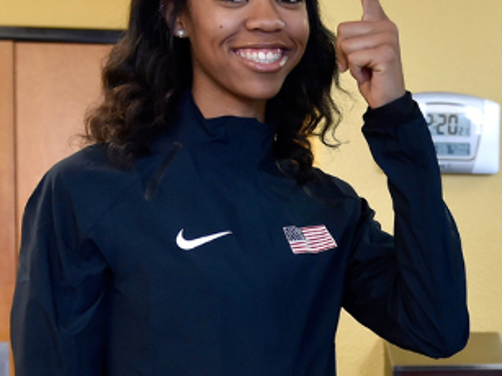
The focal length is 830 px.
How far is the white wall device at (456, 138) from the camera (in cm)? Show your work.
Edges: (418, 106), (500, 106)
Real size ~ 19.4 cm
Size in the image = 500 - 418 = 82 px
Depth = focal length * real size / size in the image = 830 * 19.4 / 82 = 196.4 cm
